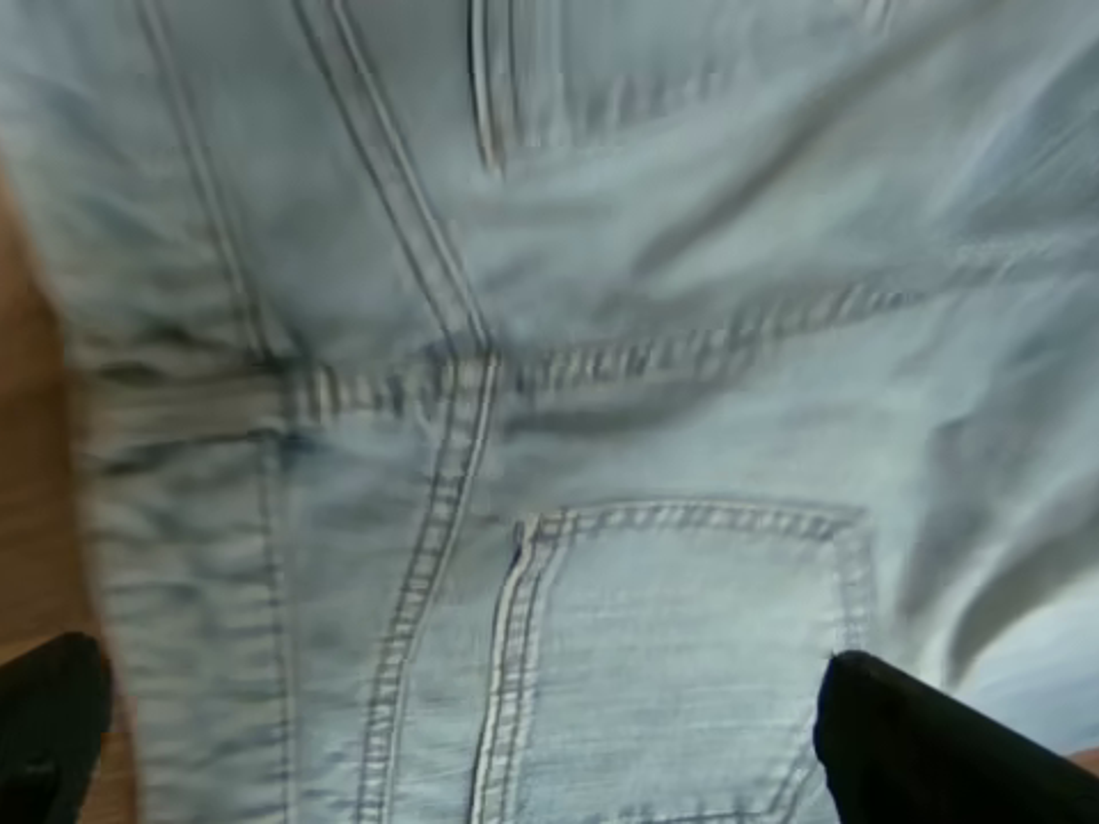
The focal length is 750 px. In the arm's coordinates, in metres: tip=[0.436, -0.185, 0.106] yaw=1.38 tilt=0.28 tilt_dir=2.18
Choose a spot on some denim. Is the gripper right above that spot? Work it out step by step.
Denim: at (633, 330)
Spot straight below the gripper: (385, 435)
Error right in the image ~ 0.069 m
Error up in the image ~ 0.028 m
Image right, in the arm's axes = (cos(yaw), sin(yaw)) = (cos(1.38), sin(1.38)) = (0.190, 0.982)
Image up, in the arm's axes = (-sin(yaw), cos(yaw)) = (-0.982, 0.190)
Move = error right * image right + error up * image up = 0.069 * (0.190, 0.982) + 0.028 * (-0.982, 0.190) = (-0.014, 0.073) m
Goal = tip + move = (0.436, -0.185) + (-0.014, 0.073) = (0.422, -0.112) m
Length of the move = sqrt((-0.014)**2 + 0.073**2) = 0.074 m
Lined up (within 0.02 m)? 0.074 >= 0.02, so no
